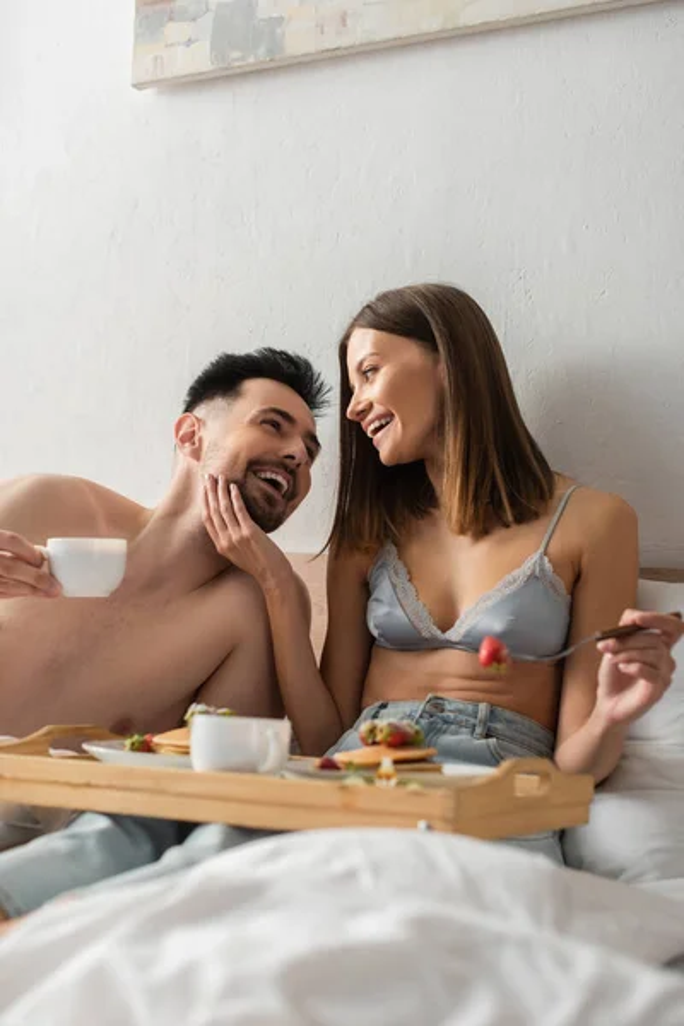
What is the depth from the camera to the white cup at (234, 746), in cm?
133.4
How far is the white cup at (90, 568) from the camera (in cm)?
164.3
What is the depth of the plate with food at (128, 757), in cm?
145.7
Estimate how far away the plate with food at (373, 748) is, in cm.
141.5
